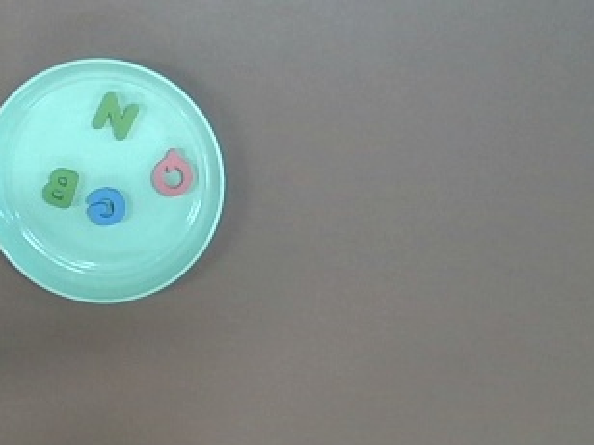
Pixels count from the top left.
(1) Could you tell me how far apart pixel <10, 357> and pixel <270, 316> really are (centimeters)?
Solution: 23.2 cm.
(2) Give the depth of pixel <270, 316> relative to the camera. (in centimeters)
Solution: 65.3 cm.
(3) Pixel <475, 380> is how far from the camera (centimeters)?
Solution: 69.1 cm.
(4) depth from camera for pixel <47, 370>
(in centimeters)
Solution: 63.3 cm.
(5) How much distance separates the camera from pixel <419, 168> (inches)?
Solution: 25.4 in.
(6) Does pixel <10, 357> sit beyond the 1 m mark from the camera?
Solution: Nope.
